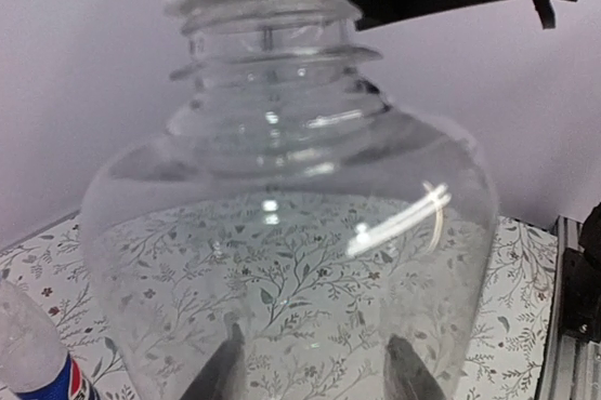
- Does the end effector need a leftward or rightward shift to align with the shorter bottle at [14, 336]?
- Should be left.
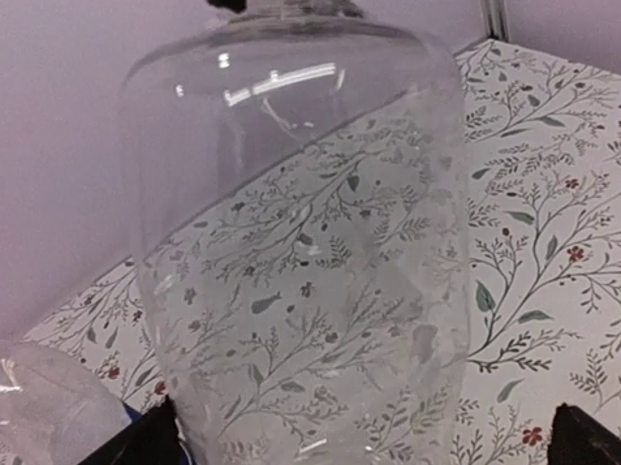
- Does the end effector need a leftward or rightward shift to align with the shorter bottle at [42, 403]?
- Should be left.
